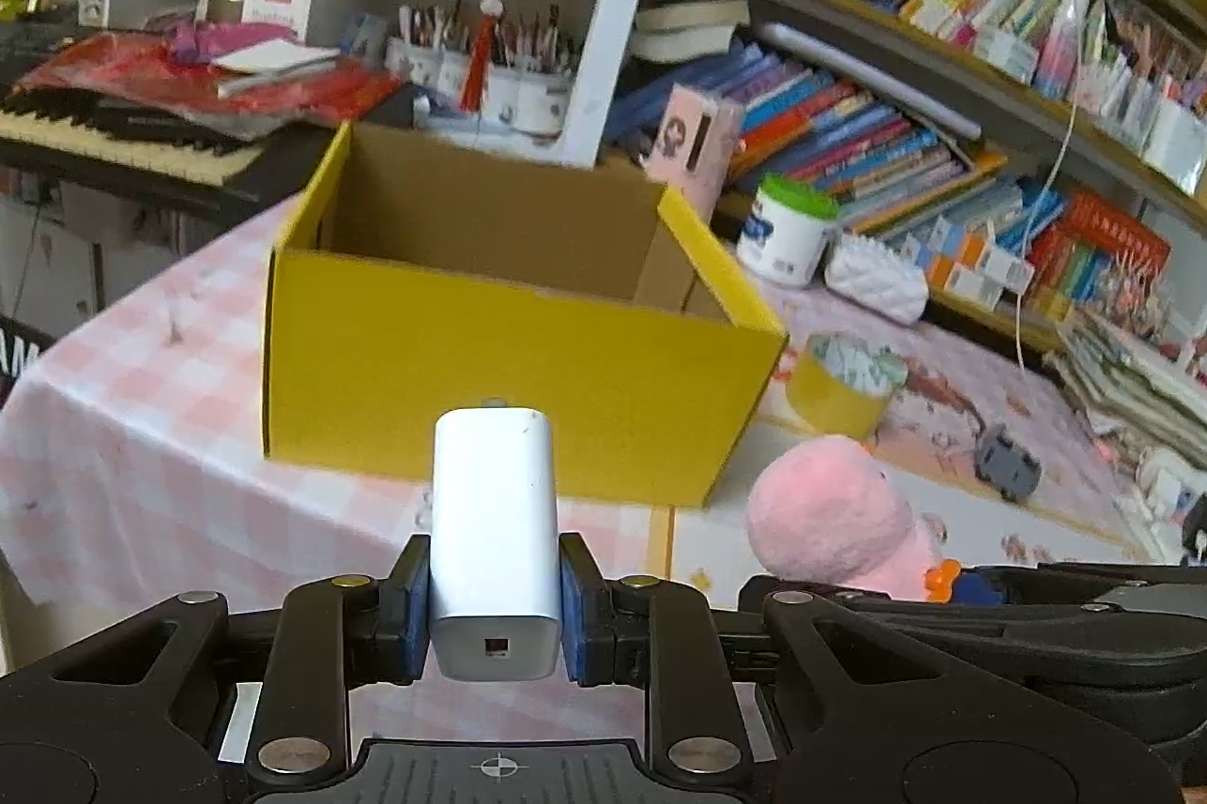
Input: If a point cloud filter discards everything beyond a cutoff distance, which of the white plug charger or the keyboard piano could survive while the other is cut?
A. the keyboard piano
B. the white plug charger
Output: B
Input: Starting your eye at the keyboard piano in the image and moving it to the white plug charger, does your gaze move left or right?
A. left
B. right
Output: B
Input: In the image, which direction should the white plug charger be nudged to increase its distance from the keyboard piano, right or left?
A. right
B. left
Output: A
